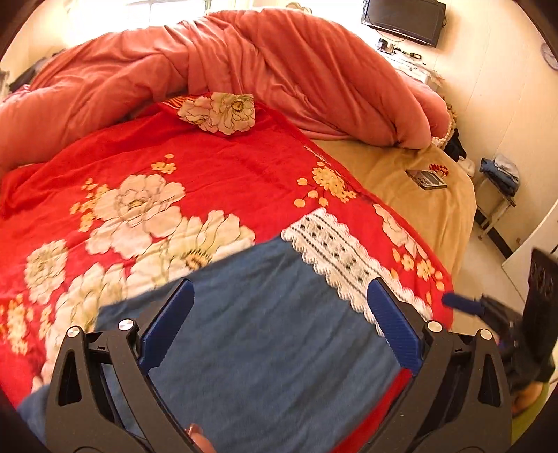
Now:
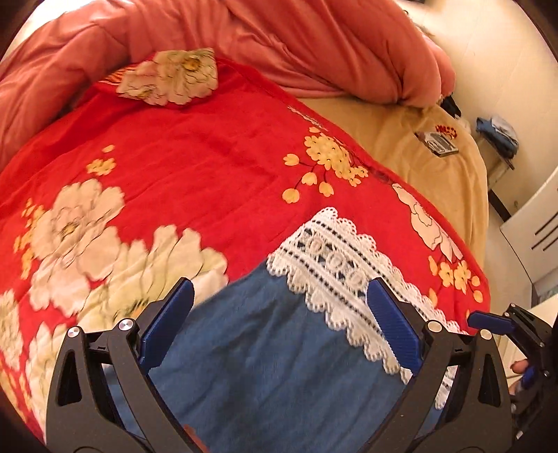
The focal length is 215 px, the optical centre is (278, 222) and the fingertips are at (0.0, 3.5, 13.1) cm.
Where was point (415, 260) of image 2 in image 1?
[381, 249]
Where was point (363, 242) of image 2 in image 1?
[341, 228]
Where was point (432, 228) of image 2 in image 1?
[401, 234]
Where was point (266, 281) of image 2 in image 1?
[279, 243]
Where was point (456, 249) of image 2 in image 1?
[421, 250]
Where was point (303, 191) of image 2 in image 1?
[308, 201]
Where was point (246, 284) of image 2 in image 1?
[266, 245]
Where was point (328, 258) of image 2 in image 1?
[317, 234]
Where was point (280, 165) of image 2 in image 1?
[294, 184]
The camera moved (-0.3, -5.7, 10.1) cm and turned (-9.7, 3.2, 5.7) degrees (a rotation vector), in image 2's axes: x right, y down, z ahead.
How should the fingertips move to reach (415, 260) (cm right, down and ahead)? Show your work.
In image 1: (381, 249)
Lens distortion: too large to triangulate
Depth ~ 16.5 cm
Right of the camera ~ 12.5 cm
Down from the camera ~ 3.5 cm
From the fingertips = (right, down, depth) - fingertips = (12.5, 3.5, 16.5) - (0.0, 3.5, 13.1) = (12.5, 0.0, 3.4) cm
Is that point where the fingertips would close? no
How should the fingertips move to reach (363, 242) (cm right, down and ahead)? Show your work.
In image 1: (341, 228)
Lens distortion: small
Without the rotation = (341, 228) rotated by (9.7, -3.2, -5.7) degrees = (327, 186)
Parallax in y = 186 - 242 = -56 px
Pixels from centre = 186 - 222 = -36 px
Depth = (focal length * move down - pixels from centre * move ahead) / parallax = (215 * (-5.7) - (-36) * 10.1) / (-56) = (-1225.5 - (-363.6)) / (-56) = -861.9 / (-56) = 15.4 cm
Right of the camera ~ 6.6 cm
Down from the camera ~ 1.6 cm
From the fingertips = (right, down, depth) - fingertips = (6.6, 1.6, 15.4) - (0.0, 3.5, 13.1) = (6.6, -1.9, 2.3) cm
Is that point where the fingertips would close? no
